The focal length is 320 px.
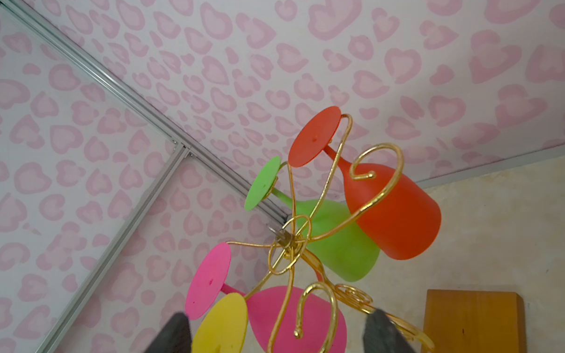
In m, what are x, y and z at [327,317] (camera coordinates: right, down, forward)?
(0.051, 0.148, 0.371)

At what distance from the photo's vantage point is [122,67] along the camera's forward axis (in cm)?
80.5

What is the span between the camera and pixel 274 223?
42.38 inches

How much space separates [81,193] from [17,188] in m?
0.126

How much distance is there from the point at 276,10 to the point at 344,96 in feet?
0.645

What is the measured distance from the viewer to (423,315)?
512 mm

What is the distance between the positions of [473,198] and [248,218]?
25.72 inches

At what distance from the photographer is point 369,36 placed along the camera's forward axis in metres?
0.494

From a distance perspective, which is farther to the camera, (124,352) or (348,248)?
(124,352)

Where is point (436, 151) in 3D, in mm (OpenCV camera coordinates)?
(300, -47, 619)

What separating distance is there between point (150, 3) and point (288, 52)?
309mm

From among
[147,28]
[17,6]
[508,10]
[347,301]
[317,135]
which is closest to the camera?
[317,135]

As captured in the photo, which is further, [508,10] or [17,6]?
[17,6]

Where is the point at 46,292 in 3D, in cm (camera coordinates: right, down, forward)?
(-52.5, 23.9, 70.4)

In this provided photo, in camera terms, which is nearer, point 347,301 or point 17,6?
point 347,301

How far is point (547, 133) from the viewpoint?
503mm

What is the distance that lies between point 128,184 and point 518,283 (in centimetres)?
84.0

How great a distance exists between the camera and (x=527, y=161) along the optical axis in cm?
51.7

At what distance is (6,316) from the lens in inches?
25.97

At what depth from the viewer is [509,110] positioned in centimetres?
49.9

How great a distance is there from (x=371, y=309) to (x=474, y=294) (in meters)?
0.196

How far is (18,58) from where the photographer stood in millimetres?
743

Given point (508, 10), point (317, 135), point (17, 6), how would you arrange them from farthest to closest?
1. point (17, 6)
2. point (508, 10)
3. point (317, 135)
